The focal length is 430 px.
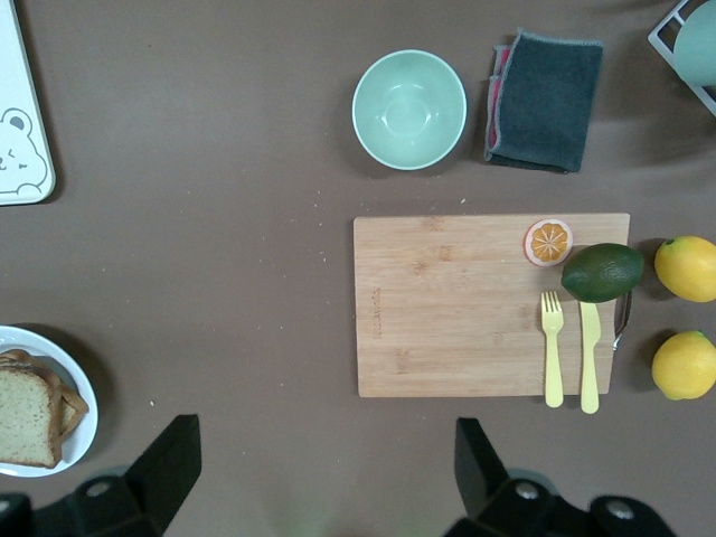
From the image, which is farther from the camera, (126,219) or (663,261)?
(126,219)

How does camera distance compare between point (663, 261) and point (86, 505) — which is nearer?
point (86, 505)

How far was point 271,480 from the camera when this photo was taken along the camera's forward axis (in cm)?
62.9

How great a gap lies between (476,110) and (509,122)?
0.155 ft

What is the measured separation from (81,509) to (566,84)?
540 millimetres

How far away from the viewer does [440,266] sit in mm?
530

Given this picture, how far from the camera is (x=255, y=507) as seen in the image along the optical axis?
641mm

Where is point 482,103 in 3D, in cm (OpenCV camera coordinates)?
(14.1, -19.3, 49.9)

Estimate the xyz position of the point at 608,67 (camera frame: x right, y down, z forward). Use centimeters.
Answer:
(28.0, -23.0, 48.6)

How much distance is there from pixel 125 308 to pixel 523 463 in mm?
587

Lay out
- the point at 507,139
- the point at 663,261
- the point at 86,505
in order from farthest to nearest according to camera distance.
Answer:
1. the point at 663,261
2. the point at 507,139
3. the point at 86,505

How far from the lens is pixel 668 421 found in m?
0.584

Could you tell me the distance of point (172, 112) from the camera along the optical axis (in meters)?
0.512

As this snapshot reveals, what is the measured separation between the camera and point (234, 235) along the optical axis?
1.787ft

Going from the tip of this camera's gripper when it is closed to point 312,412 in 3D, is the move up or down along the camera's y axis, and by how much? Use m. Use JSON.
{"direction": "down", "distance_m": 0.137}

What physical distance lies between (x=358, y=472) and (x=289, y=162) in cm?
44.0

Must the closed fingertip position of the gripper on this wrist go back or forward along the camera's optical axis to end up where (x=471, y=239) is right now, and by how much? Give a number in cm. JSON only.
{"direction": "forward", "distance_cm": 35.7}

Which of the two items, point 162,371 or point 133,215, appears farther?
point 162,371

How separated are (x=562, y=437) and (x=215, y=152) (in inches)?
23.40

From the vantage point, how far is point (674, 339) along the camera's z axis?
532 mm

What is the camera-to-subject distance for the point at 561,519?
0.100 m

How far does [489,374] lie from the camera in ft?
1.842

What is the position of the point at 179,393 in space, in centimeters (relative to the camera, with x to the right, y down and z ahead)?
(-25.3, 17.1, 60.0)

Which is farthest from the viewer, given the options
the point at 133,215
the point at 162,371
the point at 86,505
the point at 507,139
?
the point at 162,371

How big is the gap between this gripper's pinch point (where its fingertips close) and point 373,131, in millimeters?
388

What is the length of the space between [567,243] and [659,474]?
37.6 cm

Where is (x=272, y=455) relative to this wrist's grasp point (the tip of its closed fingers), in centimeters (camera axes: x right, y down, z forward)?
(-11.6, 20.7, 45.5)
